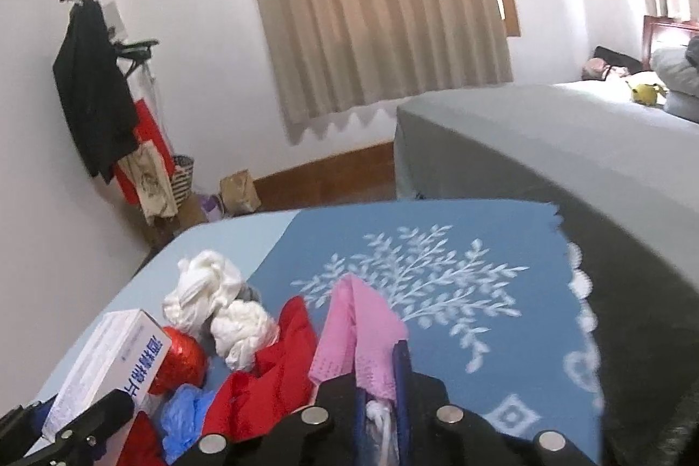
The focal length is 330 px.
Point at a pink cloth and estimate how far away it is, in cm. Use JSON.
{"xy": [363, 330], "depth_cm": 12.3}
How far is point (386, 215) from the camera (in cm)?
39.3
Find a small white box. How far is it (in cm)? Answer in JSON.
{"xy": [122, 354], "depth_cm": 13.5}
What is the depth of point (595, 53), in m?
1.914
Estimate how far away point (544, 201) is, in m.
0.599
